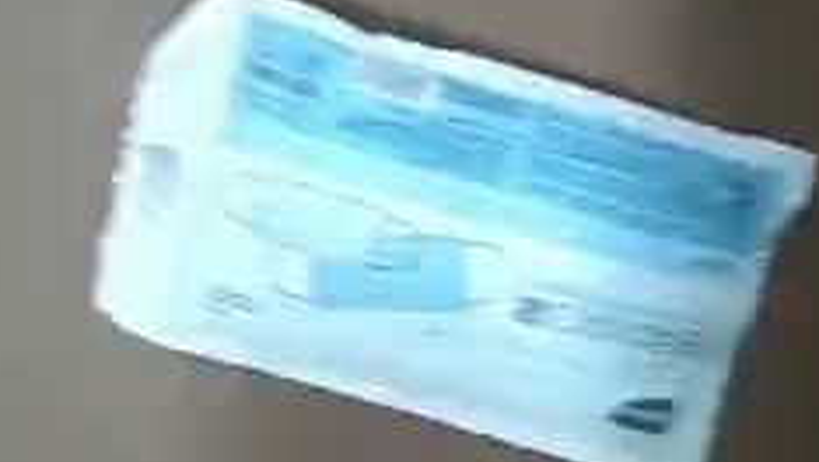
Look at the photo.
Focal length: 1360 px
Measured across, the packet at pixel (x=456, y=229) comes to 0.142 metres.
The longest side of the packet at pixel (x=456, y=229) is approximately 0.247 metres.
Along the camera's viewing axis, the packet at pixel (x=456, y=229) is 0.500 metres out.
